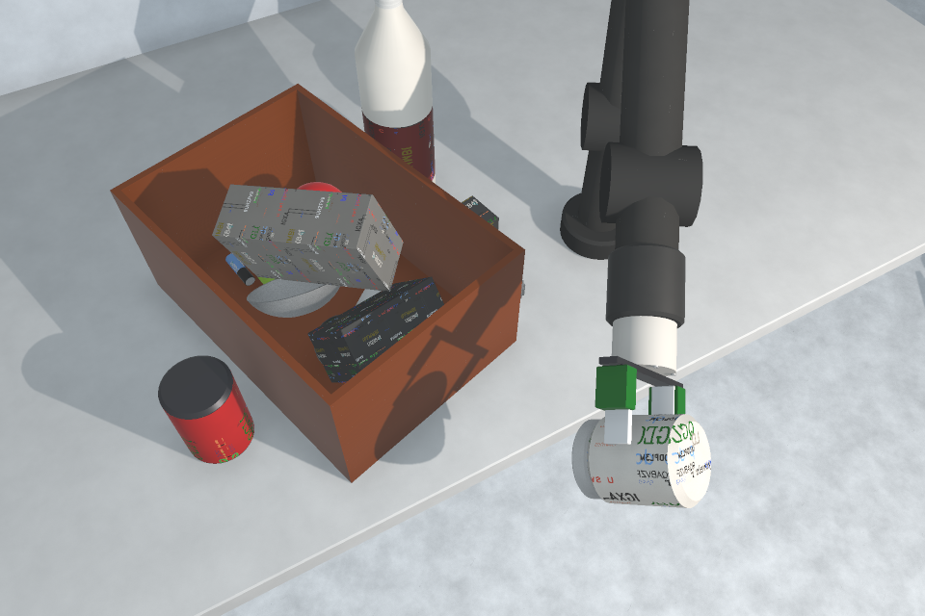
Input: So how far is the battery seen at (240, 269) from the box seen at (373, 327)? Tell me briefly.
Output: 276 millimetres or so.
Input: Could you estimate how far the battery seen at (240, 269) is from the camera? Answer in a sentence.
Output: I'd estimate 993 millimetres.
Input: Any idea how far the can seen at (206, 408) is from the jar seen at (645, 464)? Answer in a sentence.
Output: The distance is about 423 millimetres.
